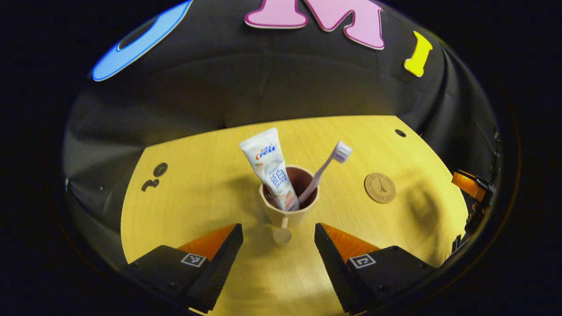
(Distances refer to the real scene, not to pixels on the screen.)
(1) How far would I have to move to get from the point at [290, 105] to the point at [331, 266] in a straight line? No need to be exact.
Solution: Looks like 39 centimeters.
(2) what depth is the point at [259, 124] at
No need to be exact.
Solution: I'd estimate 43 centimeters.
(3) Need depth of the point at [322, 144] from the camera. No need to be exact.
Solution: 38 centimeters, roughly.
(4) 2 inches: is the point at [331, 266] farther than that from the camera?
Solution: yep
